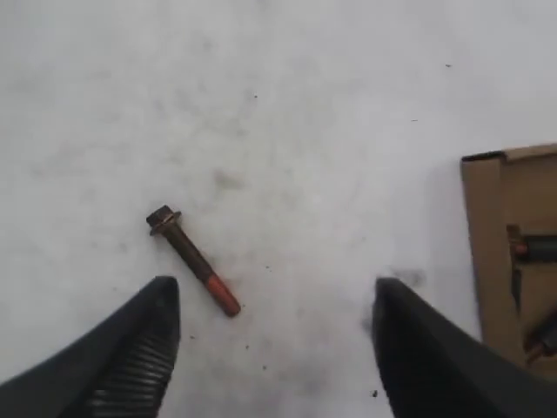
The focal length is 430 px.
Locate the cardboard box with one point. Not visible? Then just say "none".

<513, 252>

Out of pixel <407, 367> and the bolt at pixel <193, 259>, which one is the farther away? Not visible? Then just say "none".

bolt at pixel <193, 259>

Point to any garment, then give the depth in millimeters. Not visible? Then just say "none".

none

